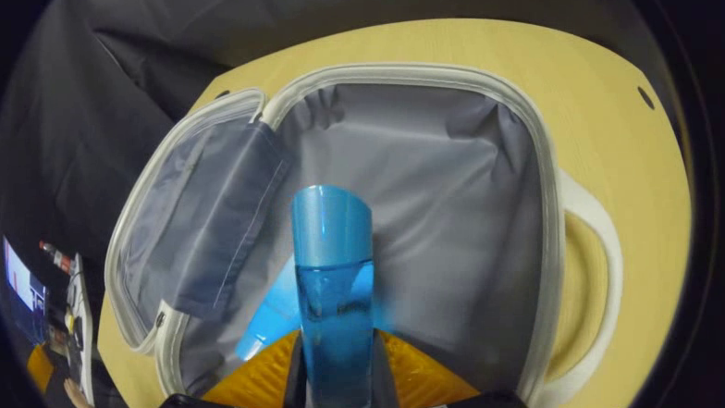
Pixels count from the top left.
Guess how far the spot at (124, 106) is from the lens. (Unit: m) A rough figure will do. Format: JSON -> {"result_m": 0.52}
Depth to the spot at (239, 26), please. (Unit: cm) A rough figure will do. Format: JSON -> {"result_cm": 47}
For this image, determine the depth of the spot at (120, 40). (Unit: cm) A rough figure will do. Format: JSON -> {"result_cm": 38}
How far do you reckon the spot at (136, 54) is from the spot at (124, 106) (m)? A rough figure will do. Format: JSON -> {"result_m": 0.16}
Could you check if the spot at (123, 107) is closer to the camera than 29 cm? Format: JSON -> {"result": false}
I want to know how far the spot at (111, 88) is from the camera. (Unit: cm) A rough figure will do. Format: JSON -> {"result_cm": 46}
